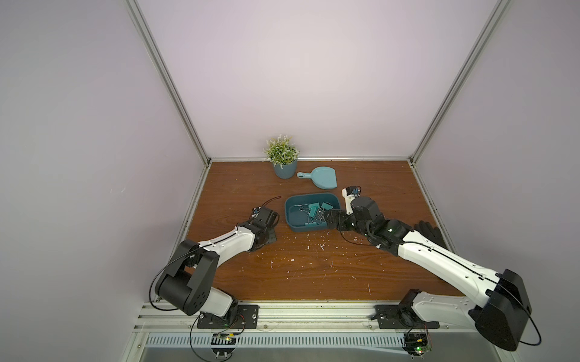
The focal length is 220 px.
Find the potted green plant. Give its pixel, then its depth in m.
(280, 150), 1.029 m
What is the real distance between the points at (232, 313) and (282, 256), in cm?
27.9
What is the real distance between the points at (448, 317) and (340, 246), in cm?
43.0
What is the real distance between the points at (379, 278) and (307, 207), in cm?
40.8
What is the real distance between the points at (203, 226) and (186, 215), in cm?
14.7
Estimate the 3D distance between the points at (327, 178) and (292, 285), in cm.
55.0
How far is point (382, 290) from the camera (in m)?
0.799
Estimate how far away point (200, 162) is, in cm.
124.7
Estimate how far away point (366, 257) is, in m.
0.881
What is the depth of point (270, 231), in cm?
84.7
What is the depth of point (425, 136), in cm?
112.1
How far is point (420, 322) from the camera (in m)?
0.633
